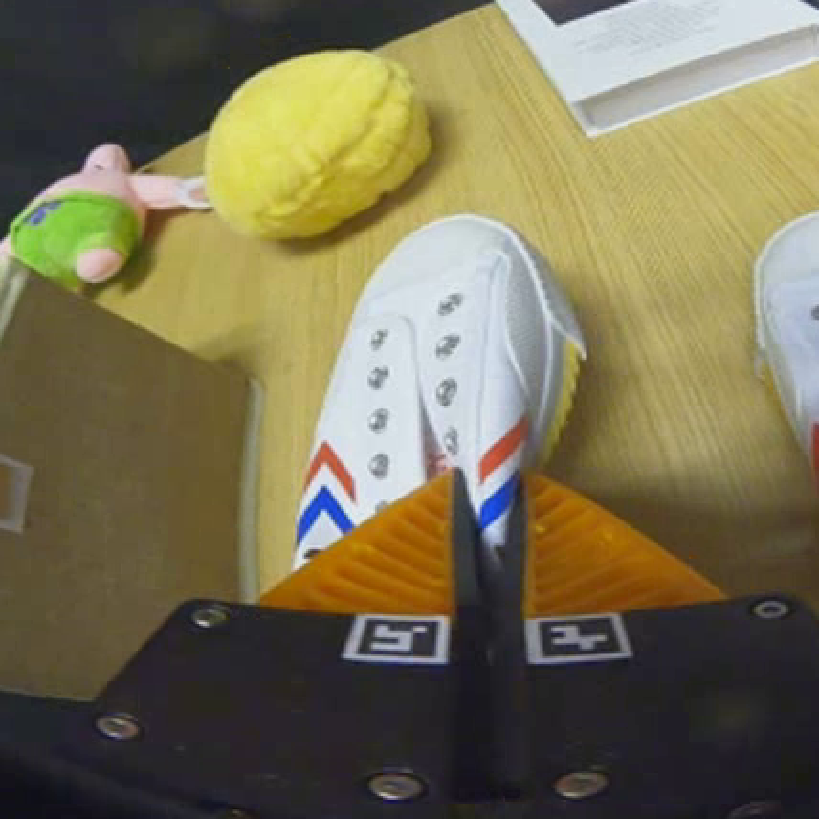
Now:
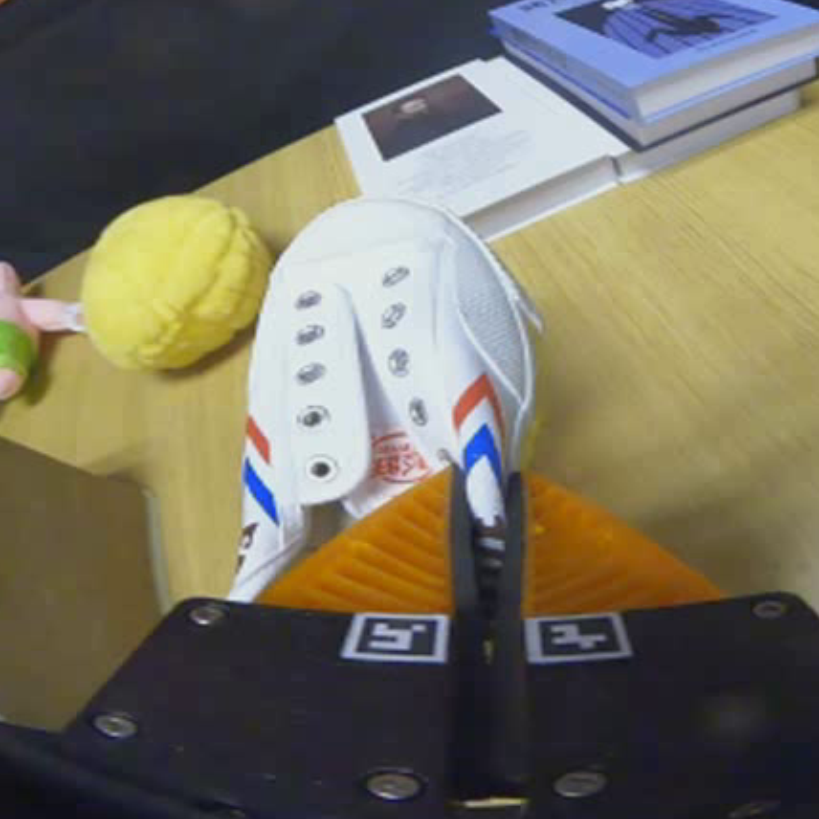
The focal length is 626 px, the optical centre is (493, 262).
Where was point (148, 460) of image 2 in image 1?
[261, 344]
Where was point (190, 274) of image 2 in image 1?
[340, 120]
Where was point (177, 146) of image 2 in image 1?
[314, 30]
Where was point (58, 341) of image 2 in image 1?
[168, 220]
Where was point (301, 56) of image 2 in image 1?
out of view
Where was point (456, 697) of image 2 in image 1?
on the gripper
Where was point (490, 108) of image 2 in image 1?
out of view
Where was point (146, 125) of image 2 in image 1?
[281, 7]
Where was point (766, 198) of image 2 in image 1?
out of view
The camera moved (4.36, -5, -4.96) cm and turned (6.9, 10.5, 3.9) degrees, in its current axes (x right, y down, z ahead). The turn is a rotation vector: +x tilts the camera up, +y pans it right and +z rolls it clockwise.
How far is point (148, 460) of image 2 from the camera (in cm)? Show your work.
Match in image 1: (261, 344)
Lens distortion: too large to triangulate
Estimated depth ≈ 36.4 cm
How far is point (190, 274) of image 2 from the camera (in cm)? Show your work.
Match in image 1: (340, 120)
Lens distortion: too large to triangulate
Estimated depth ≈ 37.7 cm
